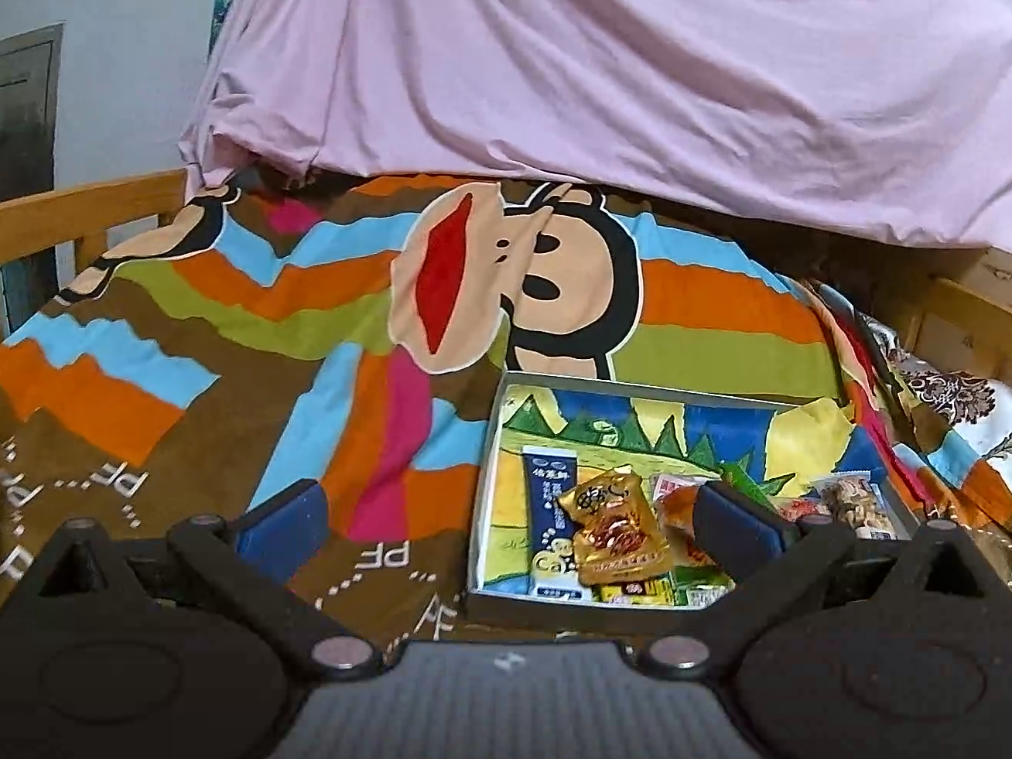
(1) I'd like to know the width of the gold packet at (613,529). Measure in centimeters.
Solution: 5.8 centimeters
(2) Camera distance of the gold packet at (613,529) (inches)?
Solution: 14.2 inches
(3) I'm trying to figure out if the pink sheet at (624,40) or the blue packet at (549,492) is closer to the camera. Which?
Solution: the blue packet
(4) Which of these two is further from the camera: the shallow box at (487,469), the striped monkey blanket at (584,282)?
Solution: the striped monkey blanket
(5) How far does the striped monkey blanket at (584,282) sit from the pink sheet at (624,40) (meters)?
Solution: 0.370 meters
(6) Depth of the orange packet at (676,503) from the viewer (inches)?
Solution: 15.4 inches
